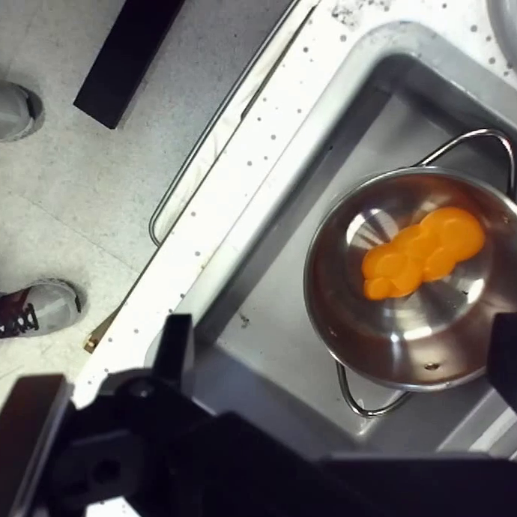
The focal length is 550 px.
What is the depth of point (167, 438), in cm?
9.6
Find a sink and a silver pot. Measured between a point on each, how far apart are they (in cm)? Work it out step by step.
Sink: at (260, 330), depth ≈ 39.2 cm
Silver pot: at (410, 352), depth ≈ 34.4 cm
Gap across the image ≈ 9.4 cm
Depth gap = 39.2 - 34.4 = 4.8 cm
Straight-line distance = √(gap across the image² + depth gap²) = √(9.4² + 4.8²) = 10.6 cm
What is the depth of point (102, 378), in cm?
34.8
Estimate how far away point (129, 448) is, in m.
0.11
